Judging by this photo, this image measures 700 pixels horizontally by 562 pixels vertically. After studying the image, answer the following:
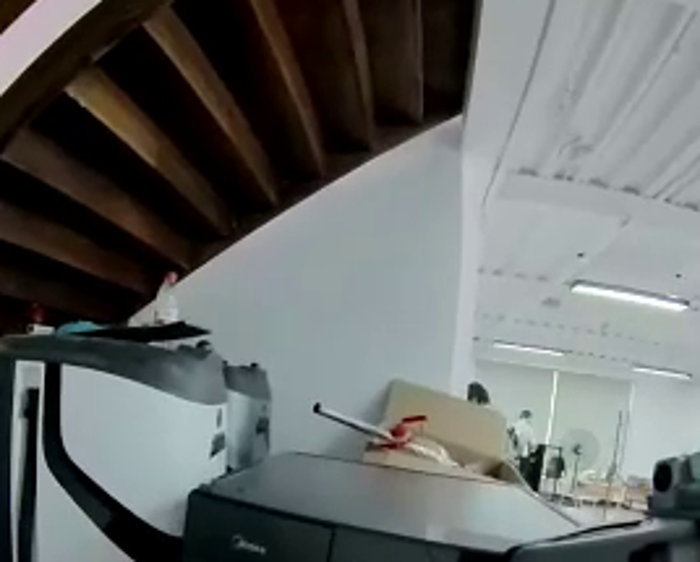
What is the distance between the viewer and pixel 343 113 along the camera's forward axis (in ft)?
6.195

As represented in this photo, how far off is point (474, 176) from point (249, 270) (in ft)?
4.643

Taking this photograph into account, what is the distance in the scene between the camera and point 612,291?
358.0 cm

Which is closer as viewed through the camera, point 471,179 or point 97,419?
point 97,419

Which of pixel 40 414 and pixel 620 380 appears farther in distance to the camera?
pixel 620 380

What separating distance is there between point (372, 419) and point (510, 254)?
2.874m

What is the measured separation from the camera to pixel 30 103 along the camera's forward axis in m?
0.915

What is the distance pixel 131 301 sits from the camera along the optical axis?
6.857 ft

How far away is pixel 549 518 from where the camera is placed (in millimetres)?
556

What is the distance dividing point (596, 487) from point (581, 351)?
200.6 cm

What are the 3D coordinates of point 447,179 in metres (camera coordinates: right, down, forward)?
(0.516, -0.546, 2.231)

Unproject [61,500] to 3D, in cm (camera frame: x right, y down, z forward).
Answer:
(-54.5, 38.4, 53.3)

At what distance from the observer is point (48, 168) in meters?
1.141

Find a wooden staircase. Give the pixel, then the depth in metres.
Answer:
(184, 111), 1.387 metres

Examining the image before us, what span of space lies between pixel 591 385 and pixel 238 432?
6176mm

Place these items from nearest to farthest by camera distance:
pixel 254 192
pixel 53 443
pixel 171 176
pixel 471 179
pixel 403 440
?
pixel 53 443
pixel 403 440
pixel 171 176
pixel 254 192
pixel 471 179

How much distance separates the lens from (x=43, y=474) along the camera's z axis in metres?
0.543

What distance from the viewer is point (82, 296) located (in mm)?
1779
